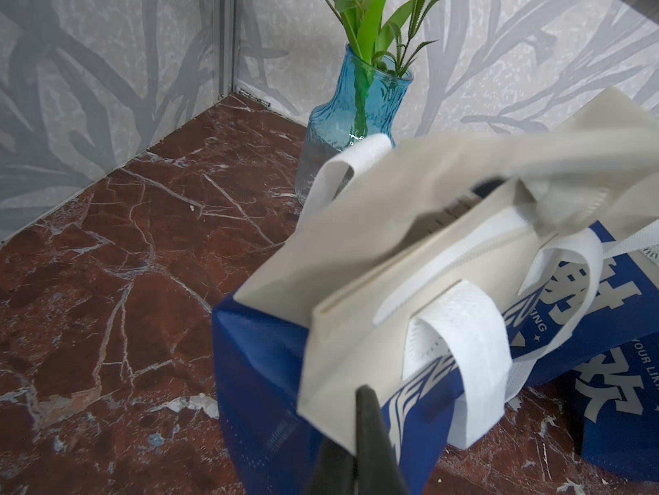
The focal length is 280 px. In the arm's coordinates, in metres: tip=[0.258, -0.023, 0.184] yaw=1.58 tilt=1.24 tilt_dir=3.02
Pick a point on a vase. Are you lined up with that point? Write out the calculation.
Vase: pixel (360, 112)
Where the gripper would land, going straight down: (275, 470)
Gap right in the picture ≈ 0.018 m
Gap up in the picture ≈ 0.311 m
Picture right, in the arm's axes = (cos(yaw), sin(yaw)) = (cos(1.58), sin(1.58)) = (-0.009, 1.000)
Picture up, in the arm's axes = (-sin(yaw), cos(yaw)) = (-1.000, -0.009)
Move = gap right × picture right + gap up × picture up = 0.018 × (-0.009, 1.000) + 0.311 × (-1.000, -0.009) = (-0.311, 0.015) m
Goal = tip + move = (0.258, -0.023) + (-0.311, 0.015) = (-0.053, -0.008) m
Distance to move = √((-0.311)² + 0.015²) = 0.311 m
Lined up (within 0.02 m)? 0.311 ≥ 0.02, so no
